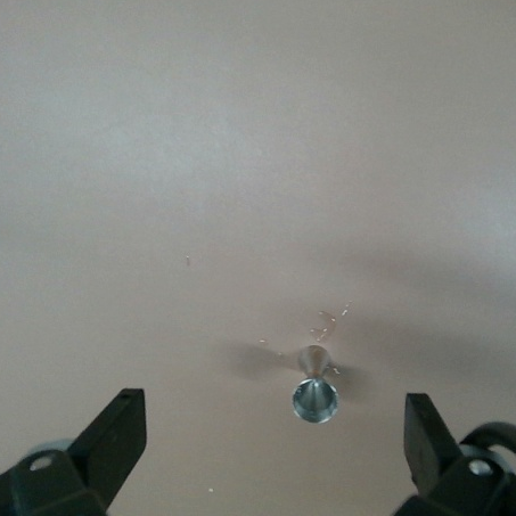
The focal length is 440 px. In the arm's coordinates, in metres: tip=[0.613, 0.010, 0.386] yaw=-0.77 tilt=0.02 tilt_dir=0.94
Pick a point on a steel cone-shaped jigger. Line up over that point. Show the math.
Steel cone-shaped jigger: pixel (313, 355)
Going straight down, the gripper lands at: (296, 276)
Offset right in the picture: about 0.020 m
Offset up in the picture: about -0.104 m
Picture right, in the arm's axes = (cos(yaw), sin(yaw)) = (cos(-0.77), sin(-0.77)) = (0.718, -0.696)
Picture up, in the arm's axes = (-sin(yaw), cos(yaw)) = (0.696, 0.718)
Move = offset right * picture right + offset up * picture up = 0.020 * (0.718, -0.696) + (-0.104) * (0.696, 0.718) = (-0.058, -0.089) m
New position = tip + move = (0.613, 0.010) + (-0.058, -0.089) = (0.555, -0.079) m
Distance to move = sqrt((-0.058)^2 + (-0.089)^2) = 0.106 m
Lined up already (within 0.02 m)? 0.106 >= 0.02, so no
